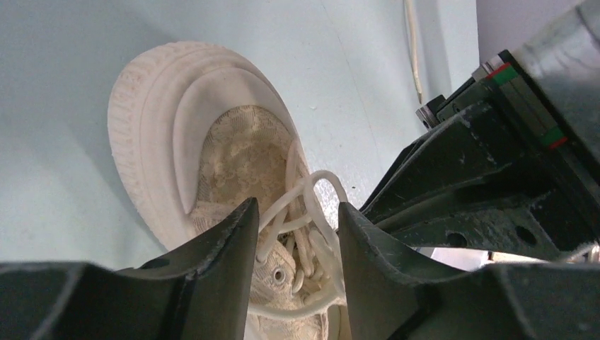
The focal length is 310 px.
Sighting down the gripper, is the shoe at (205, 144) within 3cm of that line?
No.
